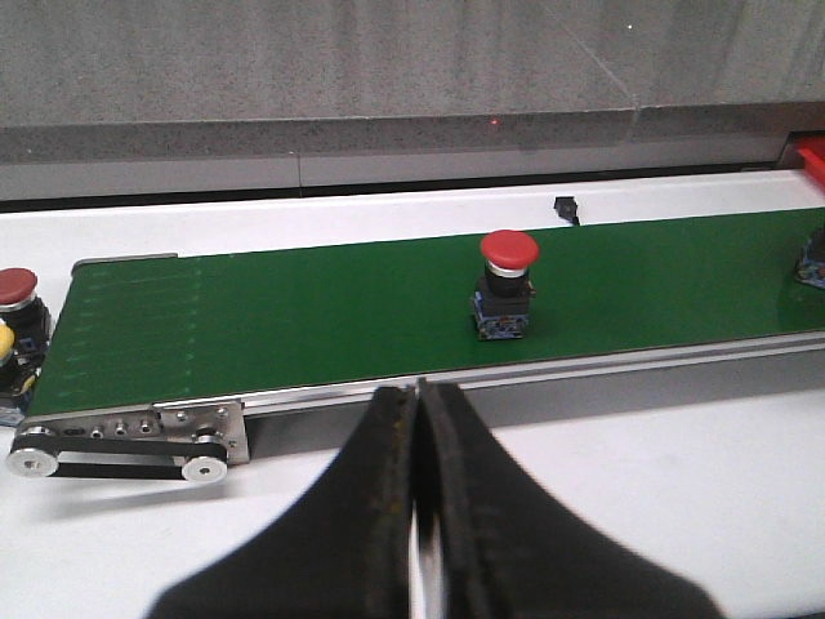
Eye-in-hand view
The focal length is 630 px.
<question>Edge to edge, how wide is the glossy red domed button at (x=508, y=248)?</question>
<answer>roughly 38 millimeters</answer>
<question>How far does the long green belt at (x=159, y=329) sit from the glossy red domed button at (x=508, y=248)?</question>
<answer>roughly 249 millimeters</answer>
